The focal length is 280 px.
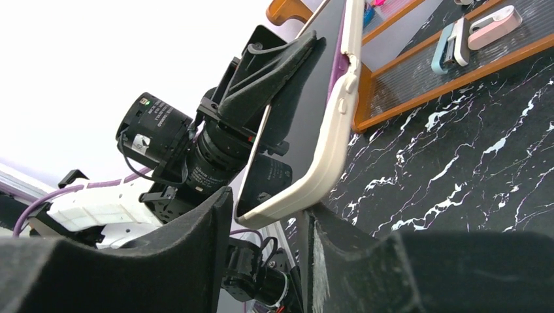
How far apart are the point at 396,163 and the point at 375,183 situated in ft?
0.162

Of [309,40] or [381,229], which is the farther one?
[381,229]

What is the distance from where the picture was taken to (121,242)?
1.421 feet

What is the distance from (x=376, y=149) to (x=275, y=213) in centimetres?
47.5

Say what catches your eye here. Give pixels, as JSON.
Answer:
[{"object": "phone", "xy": [307, 85]}]

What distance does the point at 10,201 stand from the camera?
0.646 metres

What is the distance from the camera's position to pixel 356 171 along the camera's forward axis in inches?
22.03

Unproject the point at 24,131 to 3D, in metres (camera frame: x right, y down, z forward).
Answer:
(-0.562, -0.062, 0.622)

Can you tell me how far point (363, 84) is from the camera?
655 mm

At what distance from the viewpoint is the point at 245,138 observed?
0.215 m

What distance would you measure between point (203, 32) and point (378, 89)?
409 mm

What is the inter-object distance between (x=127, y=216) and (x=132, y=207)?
0.102 feet

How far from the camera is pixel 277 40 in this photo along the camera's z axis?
0.294m

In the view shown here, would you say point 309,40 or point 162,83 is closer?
point 309,40

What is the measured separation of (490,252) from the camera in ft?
0.107

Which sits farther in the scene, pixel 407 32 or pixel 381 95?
pixel 407 32

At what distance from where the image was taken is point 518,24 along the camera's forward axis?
1.355 feet

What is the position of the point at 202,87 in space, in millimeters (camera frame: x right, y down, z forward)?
(-172, -167, 650)
